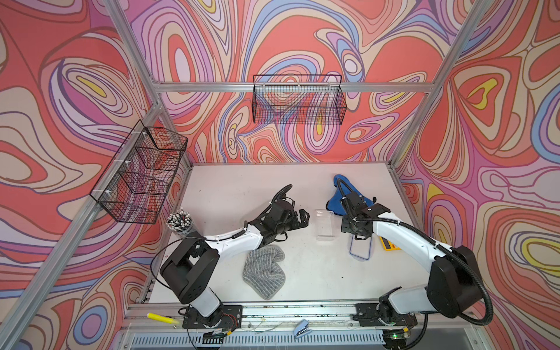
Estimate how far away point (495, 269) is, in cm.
66.6
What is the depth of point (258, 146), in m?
1.176
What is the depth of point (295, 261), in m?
0.870
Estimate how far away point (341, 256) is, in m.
0.899
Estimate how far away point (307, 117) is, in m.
1.047
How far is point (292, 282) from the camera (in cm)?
82.5
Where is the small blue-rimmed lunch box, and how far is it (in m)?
(359, 256), 0.882 m
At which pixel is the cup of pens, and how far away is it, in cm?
(183, 222), 78.1 cm
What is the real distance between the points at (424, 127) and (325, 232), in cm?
68.1
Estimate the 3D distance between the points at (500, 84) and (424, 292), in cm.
66.3
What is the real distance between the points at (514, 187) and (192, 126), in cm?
124.4
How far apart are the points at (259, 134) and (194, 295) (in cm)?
83.1
